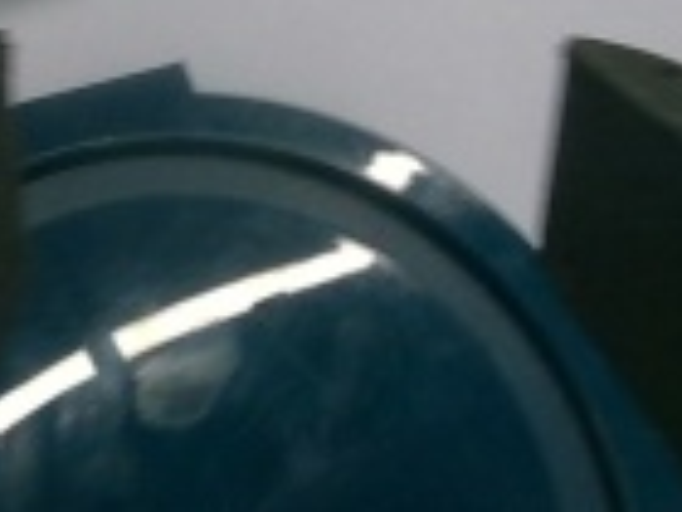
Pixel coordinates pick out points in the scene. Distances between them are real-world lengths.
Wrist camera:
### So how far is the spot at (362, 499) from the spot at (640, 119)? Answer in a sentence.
The actual distance between the spot at (362, 499) and the spot at (640, 119) is close to 8.7 cm.

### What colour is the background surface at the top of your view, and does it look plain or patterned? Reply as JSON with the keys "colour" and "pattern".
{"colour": "light grey", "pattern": "plain"}

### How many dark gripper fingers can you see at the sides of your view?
There are two dark gripper fingers, one at each side.

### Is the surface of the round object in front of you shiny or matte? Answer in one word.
Shiny

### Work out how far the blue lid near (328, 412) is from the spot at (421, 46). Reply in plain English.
Straight-line distance, the blue lid near (328, 412) to the spot at (421, 46): 13.6 cm.

